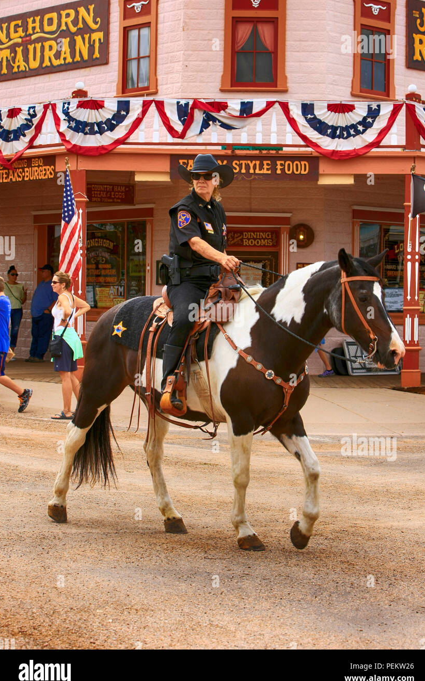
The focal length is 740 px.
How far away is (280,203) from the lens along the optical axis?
1635 centimetres

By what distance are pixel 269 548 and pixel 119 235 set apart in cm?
1312

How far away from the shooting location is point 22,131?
15.1 m

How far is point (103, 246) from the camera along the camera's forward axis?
1774cm

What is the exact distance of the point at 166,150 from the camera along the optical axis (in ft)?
46.7

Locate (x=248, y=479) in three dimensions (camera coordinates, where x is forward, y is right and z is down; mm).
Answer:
(5183, 248, 966)

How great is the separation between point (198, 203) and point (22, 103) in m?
14.2

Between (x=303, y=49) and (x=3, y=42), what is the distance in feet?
25.8

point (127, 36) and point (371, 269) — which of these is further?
point (127, 36)

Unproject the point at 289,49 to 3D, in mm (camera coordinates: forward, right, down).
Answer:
(15654, 1624, -6152)

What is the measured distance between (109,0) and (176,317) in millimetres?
13615

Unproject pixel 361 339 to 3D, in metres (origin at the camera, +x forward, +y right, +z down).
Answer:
(4.81, 0.96, -0.01)

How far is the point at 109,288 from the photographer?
17.6 metres

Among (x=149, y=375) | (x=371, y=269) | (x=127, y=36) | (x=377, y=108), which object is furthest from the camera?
(x=127, y=36)

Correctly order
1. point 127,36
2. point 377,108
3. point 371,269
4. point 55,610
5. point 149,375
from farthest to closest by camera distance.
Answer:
point 127,36
point 377,108
point 149,375
point 371,269
point 55,610

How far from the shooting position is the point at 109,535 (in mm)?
5495

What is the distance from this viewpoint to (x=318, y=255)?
16308mm

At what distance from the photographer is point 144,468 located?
321 inches

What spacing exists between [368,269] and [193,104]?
1006 centimetres

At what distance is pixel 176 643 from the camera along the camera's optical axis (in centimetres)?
358

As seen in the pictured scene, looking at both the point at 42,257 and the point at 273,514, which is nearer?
the point at 273,514

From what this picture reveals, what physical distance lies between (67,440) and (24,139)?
34.9 ft
